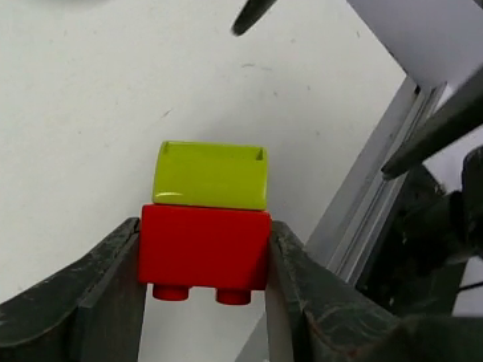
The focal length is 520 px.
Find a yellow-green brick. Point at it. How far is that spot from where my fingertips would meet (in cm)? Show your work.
Where the fingertips would meet: at (206, 232), depth ≈ 14.9 cm
Yellow-green brick: at (215, 175), depth ≈ 14.7 cm
Ahead = object depth - fingertip depth = 14.7 - 14.9 = -0.2 cm
Right of the fingertips ≈ 0.3 cm
Down from the fingertips ≈ -1.6 cm
Total distance = √(ahead² + right² + down²) = √((-0.2)² + 0.3² + (-1.6)²) = 1.6 cm
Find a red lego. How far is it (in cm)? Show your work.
Position in the image: (191, 247)
Opposite edges: (201, 285), (206, 208)
Apparent size = √((206 - 201)² + (285 - 208)²) = 77 px
Physical size ≈ 1.9 cm
Distance = focal length × physical size / apparent size = 520 × 1.9 / 77 = 12.8 cm
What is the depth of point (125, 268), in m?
0.11
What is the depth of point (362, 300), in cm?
8.8
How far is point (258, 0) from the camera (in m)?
0.20
